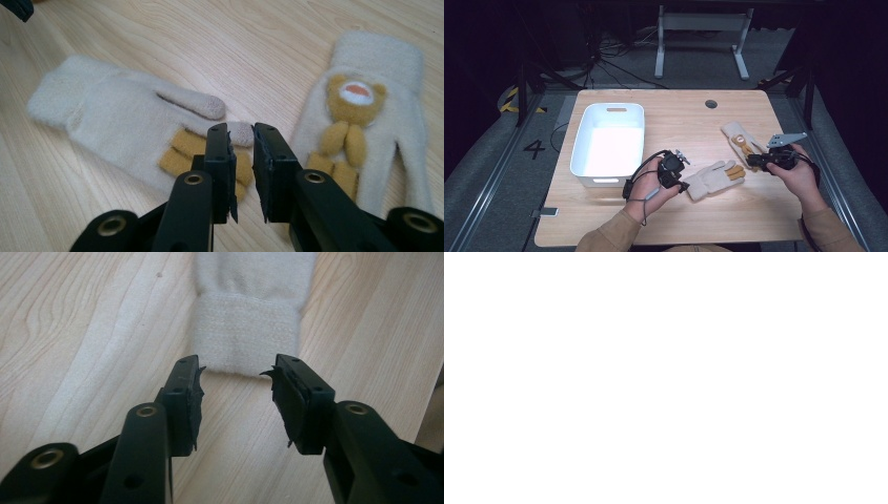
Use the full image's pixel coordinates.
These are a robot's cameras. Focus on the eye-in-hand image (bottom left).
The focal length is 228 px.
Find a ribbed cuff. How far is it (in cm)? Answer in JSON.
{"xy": [247, 330], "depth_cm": 16.9}
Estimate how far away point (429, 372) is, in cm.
18.9
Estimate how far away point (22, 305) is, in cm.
15.2
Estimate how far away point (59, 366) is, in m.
0.148
